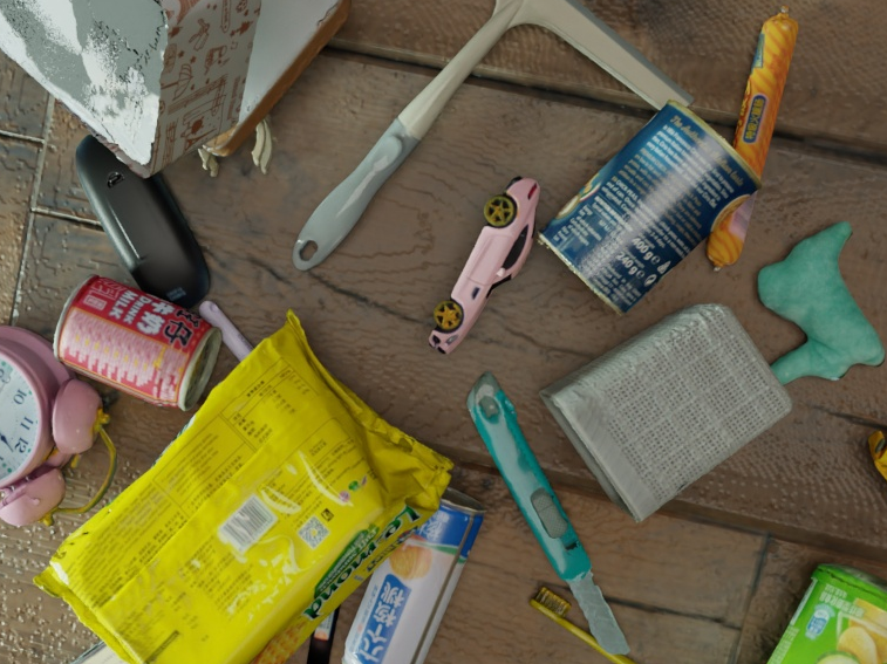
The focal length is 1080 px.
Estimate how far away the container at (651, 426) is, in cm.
66.2
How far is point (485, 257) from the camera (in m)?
0.665
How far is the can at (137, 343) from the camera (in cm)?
71.2
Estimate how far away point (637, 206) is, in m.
0.614
